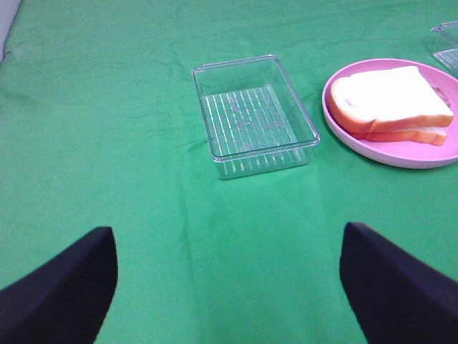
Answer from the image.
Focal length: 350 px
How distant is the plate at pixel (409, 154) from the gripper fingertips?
Roughly 0.417 m.
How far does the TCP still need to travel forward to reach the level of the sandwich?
About 0.339 m.
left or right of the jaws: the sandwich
Easy: right.
